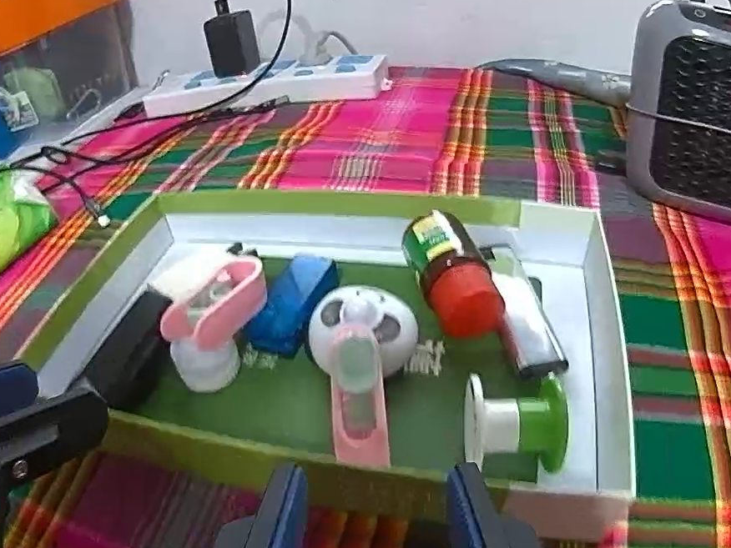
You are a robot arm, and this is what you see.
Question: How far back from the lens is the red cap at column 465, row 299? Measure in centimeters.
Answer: around 19.9 cm

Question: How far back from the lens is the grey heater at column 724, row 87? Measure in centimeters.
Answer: around 20.8 cm

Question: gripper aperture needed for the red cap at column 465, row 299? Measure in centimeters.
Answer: around 2.6 cm

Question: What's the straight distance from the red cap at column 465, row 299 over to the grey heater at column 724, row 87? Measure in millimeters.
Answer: around 204 mm

